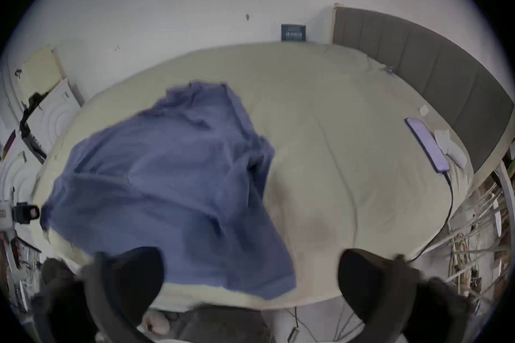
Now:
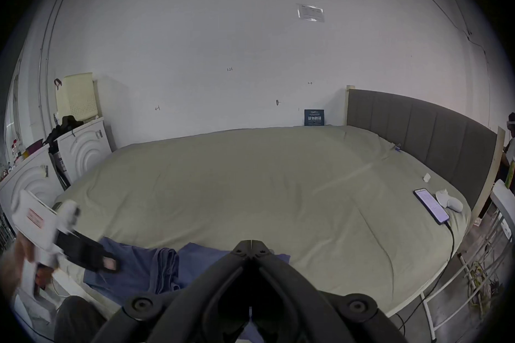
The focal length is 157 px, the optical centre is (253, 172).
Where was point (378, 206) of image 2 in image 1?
[350, 122]
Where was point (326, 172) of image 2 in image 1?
[283, 78]
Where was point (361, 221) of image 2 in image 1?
[315, 137]
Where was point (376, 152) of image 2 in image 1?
[360, 68]
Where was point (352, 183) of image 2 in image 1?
[315, 91]
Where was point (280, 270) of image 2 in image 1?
on the gripper
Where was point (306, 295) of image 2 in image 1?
on the gripper
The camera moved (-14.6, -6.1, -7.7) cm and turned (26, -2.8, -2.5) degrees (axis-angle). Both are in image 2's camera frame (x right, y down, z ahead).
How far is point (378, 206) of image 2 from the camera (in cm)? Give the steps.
Same point in image 1: (350, 122)
Lens distortion: too large to triangulate
Depth by eye ≈ 33.1 cm
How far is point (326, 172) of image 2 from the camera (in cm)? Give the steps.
Same point in image 1: (283, 78)
Lens distortion: too large to triangulate
Depth by eye ≈ 49.3 cm
